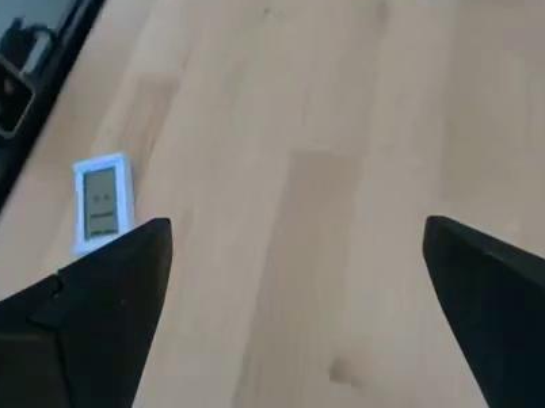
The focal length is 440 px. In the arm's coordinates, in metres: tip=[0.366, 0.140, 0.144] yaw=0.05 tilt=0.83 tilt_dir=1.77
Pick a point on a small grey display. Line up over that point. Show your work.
Small grey display: pixel (99, 179)
Spot straight below the gripper: (326, 314)
Error right in the image ≈ -0.142 m
Error up in the image ≈ 0.084 m
Image right, in the arm's axes = (cos(yaw), sin(yaw)) = (cos(0.05), sin(0.05)) = (0.999, 0.050)
Image up, in the arm's axes = (-sin(yaw), cos(yaw)) = (-0.050, 0.999)
Move = error right × image right + error up × image up = -0.142 × (0.999, 0.050) + 0.084 × (-0.050, 0.999) = (-0.146, 0.077) m
Goal = tip + move = (0.366, 0.140) + (-0.146, 0.077) = (0.220, 0.217) m
Length of the move = √((-0.146)² + 0.077²) = 0.165 m
Lined up to begin with (within 0.02 m)? 0.165 ≥ 0.02, so no
